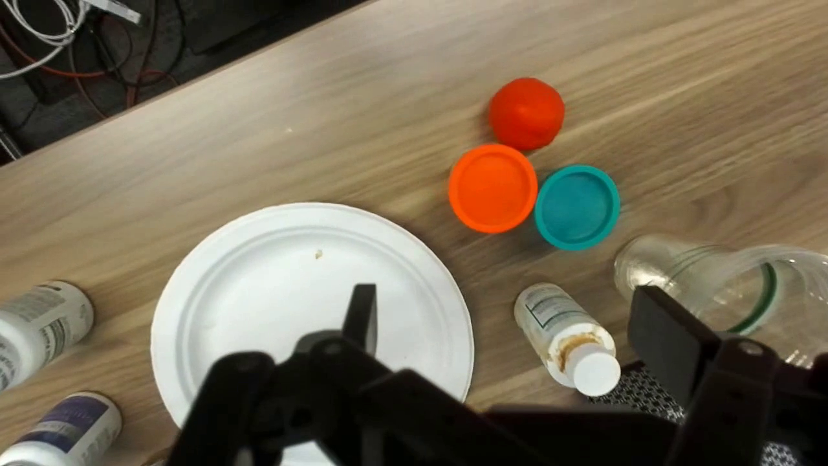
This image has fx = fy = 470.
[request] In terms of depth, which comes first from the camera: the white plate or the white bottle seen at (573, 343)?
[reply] the white bottle
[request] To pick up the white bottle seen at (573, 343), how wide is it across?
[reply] 3.9 centimetres
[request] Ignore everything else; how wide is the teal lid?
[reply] 5.1 centimetres
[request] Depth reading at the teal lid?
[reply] 28.1 centimetres
